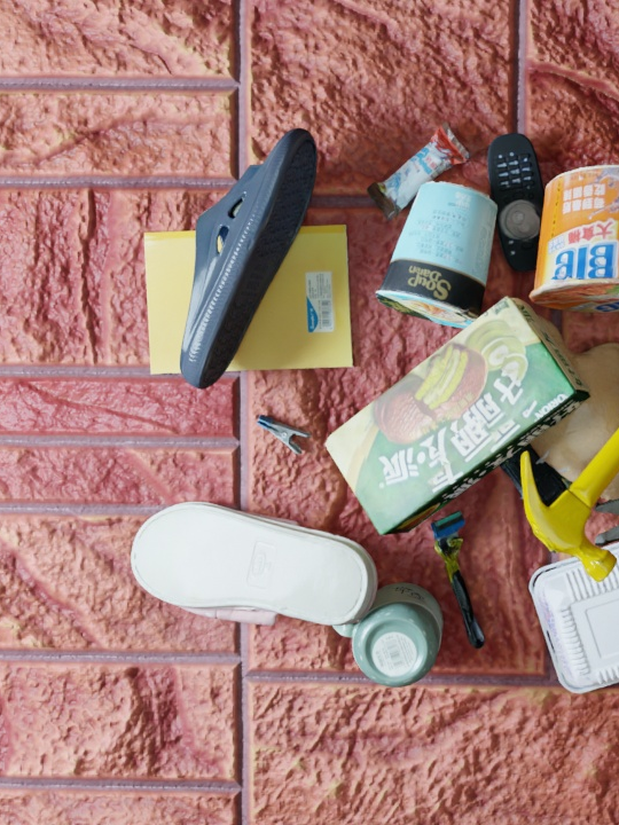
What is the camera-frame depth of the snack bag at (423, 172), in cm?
104.5
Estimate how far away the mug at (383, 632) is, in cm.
103.3
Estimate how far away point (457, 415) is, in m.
0.97
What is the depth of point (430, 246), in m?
0.96
